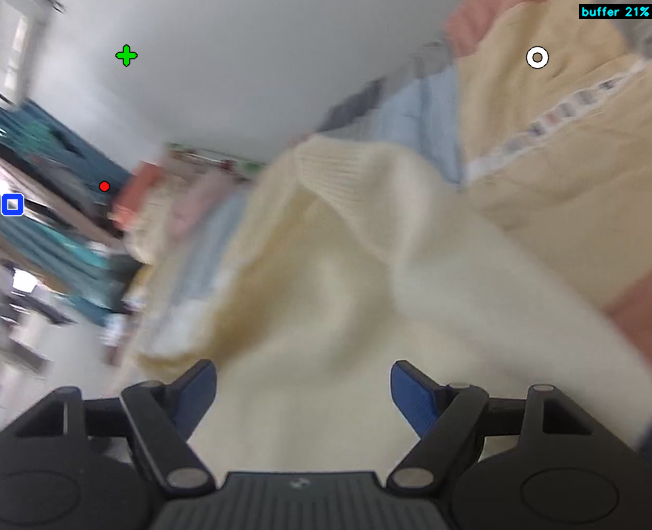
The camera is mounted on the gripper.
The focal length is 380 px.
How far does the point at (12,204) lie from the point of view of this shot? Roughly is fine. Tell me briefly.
The z-distance from the camera to the point at (12,204) is 1.4 metres.
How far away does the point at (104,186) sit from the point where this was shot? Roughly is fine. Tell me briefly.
Seen from the camera, the point at (104,186) lies at a depth of 2.0 metres.
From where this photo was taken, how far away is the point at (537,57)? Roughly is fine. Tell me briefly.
The distance from the camera to the point at (537,57) is 0.3 metres.
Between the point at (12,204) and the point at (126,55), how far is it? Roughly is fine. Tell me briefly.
The 3D distance between the point at (126,55) and the point at (12,204) comes to 0.9 metres.
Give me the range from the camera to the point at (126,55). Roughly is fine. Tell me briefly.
The depth of the point at (126,55) is 1.6 metres.
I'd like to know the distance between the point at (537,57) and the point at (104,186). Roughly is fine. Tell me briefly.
The distance of the point at (537,57) from the point at (104,186) is about 2.3 metres.
